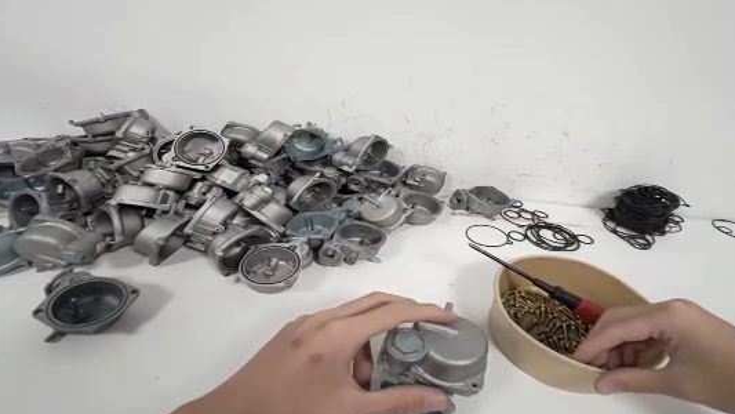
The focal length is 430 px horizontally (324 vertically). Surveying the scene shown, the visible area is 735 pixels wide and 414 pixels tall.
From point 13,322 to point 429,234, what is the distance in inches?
15.78

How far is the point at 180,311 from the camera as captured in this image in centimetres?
41.9

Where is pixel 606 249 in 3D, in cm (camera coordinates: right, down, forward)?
(31.0, 6.8, 56.3)

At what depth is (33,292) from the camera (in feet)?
1.37

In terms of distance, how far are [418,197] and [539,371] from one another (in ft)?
0.92

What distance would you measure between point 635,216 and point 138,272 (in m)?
0.60

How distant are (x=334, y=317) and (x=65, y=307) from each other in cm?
24.4

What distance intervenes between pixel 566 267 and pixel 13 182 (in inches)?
24.64

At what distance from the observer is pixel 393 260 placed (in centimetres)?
50.1

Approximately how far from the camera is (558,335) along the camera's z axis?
42.6 cm

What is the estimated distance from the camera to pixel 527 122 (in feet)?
1.79

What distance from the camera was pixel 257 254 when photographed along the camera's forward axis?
449 mm

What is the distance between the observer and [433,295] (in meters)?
0.46

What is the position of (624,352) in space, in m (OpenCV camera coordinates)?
(0.202, 0.146, 0.361)

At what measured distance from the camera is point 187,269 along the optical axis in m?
0.46

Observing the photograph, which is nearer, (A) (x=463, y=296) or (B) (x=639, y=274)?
(A) (x=463, y=296)

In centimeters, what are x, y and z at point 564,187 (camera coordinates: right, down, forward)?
(29.5, -4.0, 62.6)

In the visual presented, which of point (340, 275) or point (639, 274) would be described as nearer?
point (340, 275)

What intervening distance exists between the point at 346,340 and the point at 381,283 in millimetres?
180

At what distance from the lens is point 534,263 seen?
0.44 metres
